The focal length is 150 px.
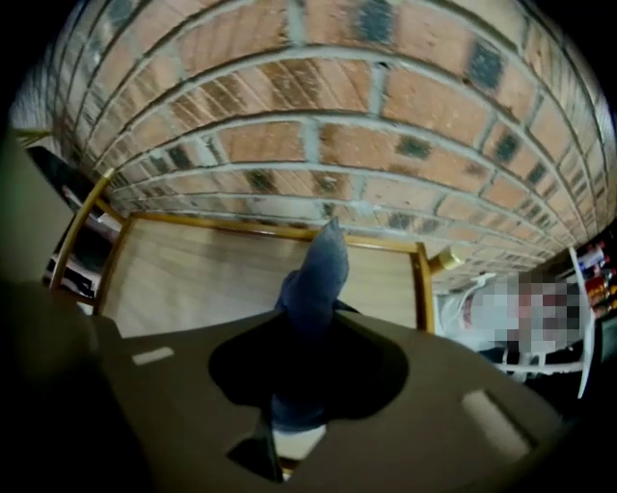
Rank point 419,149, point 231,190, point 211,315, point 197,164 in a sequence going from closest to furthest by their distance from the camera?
point 419,149 < point 211,315 < point 197,164 < point 231,190

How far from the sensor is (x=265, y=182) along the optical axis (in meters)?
0.207

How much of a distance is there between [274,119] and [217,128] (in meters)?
0.075

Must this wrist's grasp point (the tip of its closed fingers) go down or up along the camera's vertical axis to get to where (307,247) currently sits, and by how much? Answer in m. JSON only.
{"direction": "up", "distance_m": 0.045}

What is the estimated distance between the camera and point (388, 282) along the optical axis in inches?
6.22

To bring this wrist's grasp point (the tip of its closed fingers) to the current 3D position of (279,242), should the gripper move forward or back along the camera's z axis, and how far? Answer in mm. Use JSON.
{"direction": "forward", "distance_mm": 85}

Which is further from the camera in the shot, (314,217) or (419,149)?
(314,217)

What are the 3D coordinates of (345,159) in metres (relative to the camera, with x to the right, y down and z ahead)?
(0.043, -0.096, 0.155)

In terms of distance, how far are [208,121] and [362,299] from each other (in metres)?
0.276

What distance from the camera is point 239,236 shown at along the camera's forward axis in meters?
0.199

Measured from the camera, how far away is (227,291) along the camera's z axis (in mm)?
164

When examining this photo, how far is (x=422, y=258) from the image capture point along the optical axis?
0.504ft

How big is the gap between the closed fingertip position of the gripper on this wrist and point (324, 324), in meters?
0.028

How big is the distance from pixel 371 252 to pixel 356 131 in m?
0.141

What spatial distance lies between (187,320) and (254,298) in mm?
106

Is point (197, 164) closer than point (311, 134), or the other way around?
point (311, 134)

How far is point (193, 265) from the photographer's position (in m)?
0.182

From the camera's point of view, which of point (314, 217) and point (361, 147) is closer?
point (361, 147)

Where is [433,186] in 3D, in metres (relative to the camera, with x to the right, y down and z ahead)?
(0.167, -0.074, 0.153)

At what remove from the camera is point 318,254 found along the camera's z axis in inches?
3.67

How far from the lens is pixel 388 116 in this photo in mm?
102

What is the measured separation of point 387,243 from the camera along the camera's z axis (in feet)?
0.558

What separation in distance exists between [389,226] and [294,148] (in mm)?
210

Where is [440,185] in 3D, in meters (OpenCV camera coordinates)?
(0.175, -0.075, 0.149)

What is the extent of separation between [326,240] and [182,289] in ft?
0.714

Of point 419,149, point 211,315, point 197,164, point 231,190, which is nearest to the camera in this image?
point 419,149

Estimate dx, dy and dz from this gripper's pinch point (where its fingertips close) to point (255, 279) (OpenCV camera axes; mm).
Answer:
(-58, -6, 63)
